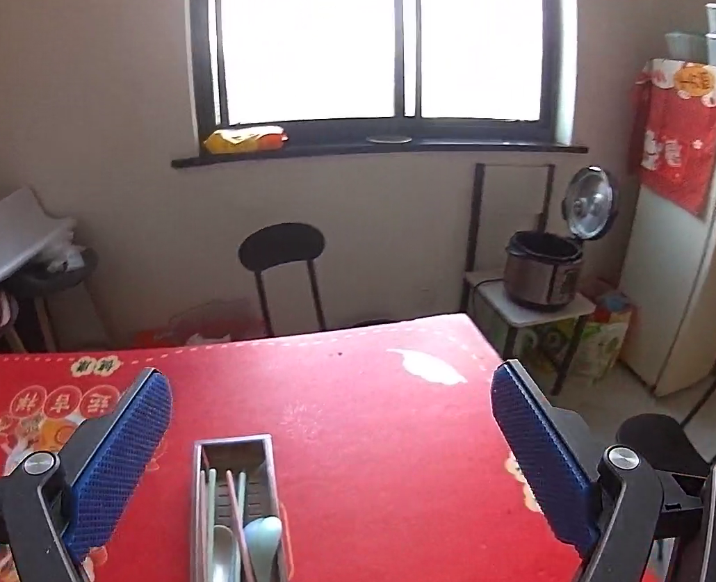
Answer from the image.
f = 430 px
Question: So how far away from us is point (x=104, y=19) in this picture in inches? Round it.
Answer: 38

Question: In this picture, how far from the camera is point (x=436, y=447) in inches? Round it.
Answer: 22

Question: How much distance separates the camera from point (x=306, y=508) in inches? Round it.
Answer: 18

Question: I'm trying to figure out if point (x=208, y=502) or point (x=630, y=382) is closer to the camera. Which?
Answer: point (x=208, y=502)

